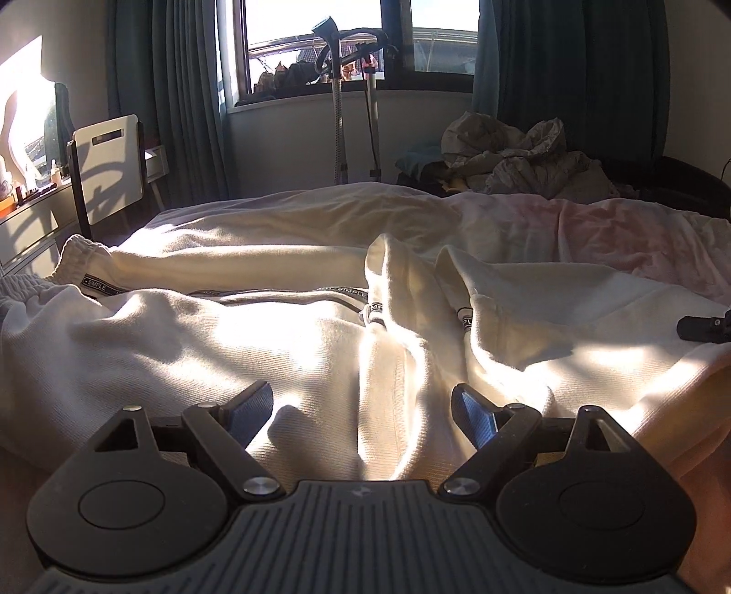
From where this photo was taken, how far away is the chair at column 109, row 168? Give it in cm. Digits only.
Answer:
88.2
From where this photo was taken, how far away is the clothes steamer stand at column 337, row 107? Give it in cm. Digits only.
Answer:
111.1
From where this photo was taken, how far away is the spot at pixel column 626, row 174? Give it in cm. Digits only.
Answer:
132.3
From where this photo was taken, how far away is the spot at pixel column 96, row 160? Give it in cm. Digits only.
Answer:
81.1
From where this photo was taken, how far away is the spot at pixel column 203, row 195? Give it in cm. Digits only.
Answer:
155.9
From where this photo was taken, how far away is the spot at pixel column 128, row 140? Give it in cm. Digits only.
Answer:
92.4
